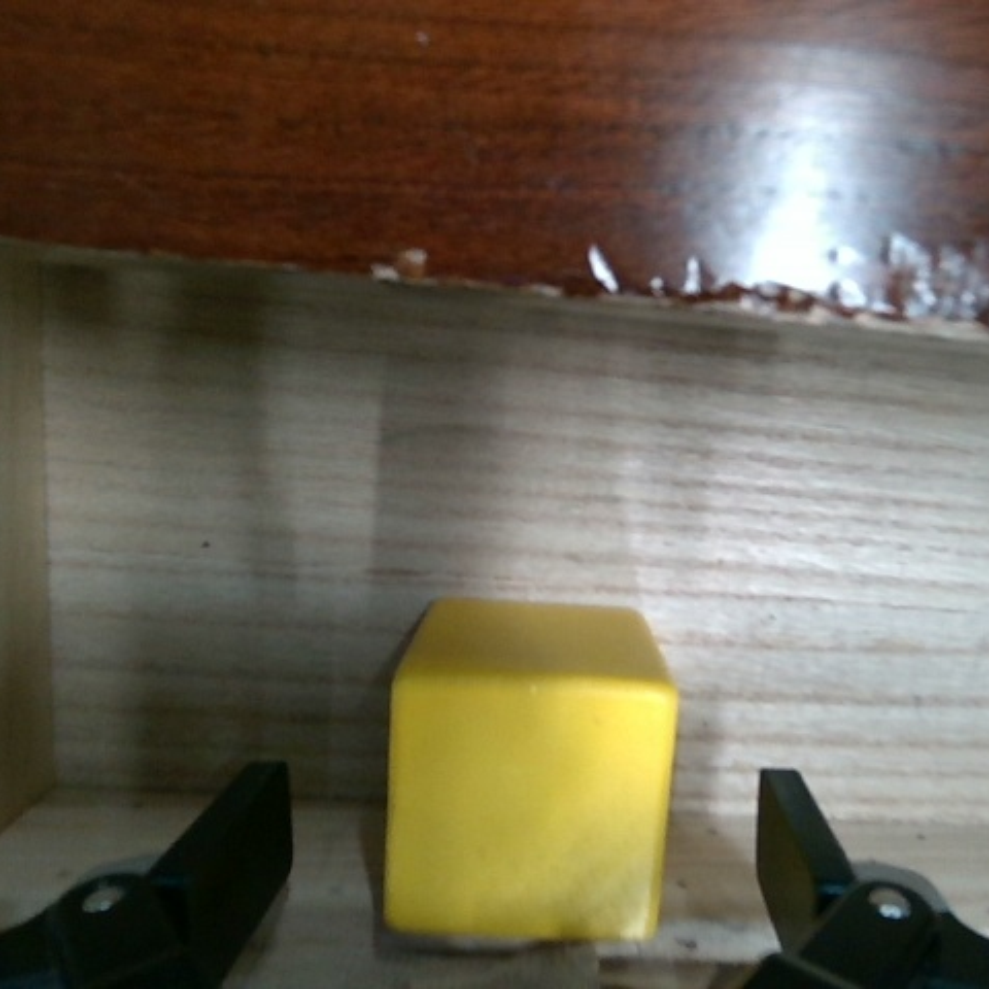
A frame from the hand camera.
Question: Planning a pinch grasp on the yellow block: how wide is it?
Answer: About 1.9 inches

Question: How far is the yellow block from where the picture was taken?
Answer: About 5.4 inches

